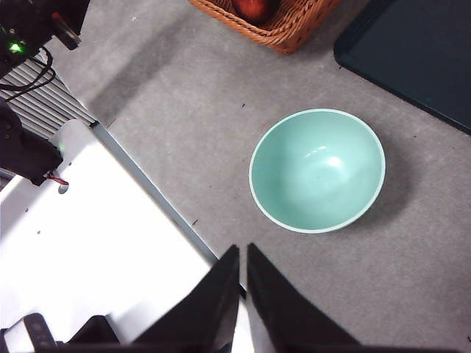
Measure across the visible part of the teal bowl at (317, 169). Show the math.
Real size: about 12.1 cm
Edges: (249, 171), (385, 171)
Size in pixels = 385 - 249 = 136 px
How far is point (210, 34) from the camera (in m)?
0.481
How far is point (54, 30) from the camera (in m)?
0.360
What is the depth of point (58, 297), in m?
0.413
